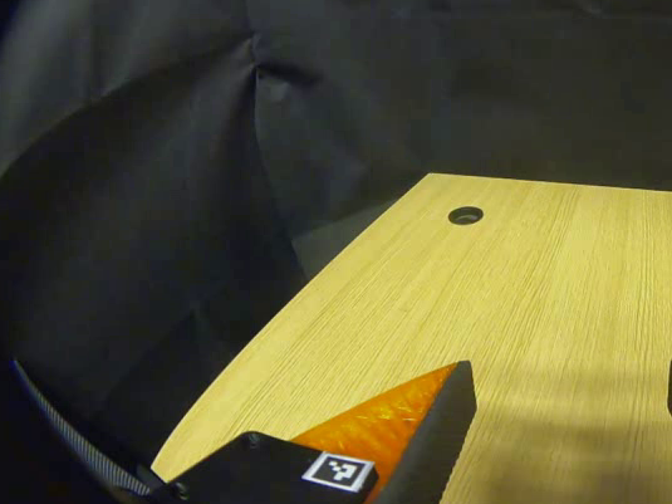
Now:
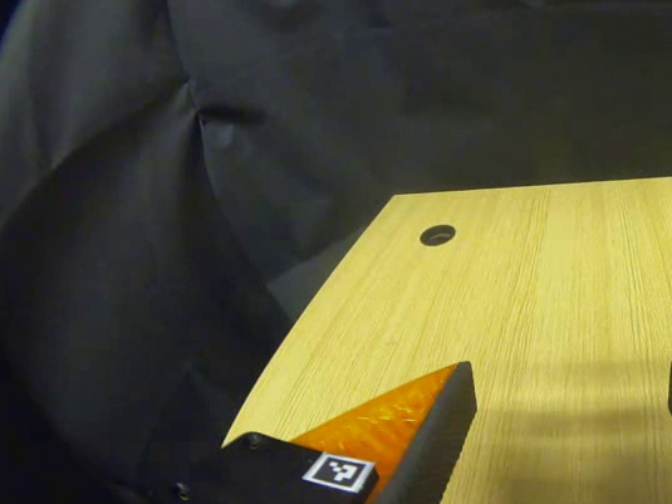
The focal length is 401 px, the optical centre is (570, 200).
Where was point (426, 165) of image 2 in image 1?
[463, 148]
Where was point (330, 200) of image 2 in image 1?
[367, 170]
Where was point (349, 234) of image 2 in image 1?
[379, 205]
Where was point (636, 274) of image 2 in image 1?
[647, 277]
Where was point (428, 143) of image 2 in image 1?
[471, 129]
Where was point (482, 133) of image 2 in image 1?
[524, 126]
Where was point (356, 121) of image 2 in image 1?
[405, 98]
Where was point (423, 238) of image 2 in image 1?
[451, 216]
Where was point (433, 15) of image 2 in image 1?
[496, 8]
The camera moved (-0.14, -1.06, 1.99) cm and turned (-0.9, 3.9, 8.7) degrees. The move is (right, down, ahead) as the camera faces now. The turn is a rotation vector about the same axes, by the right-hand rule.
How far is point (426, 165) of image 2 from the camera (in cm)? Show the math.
Same point in image 1: (463, 148)
Lens distortion: too large to triangulate
Estimated depth: about 54.0 cm
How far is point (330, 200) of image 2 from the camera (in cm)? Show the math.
Same point in image 1: (367, 170)
Lens distortion: too large to triangulate
Estimated depth: about 52.8 cm
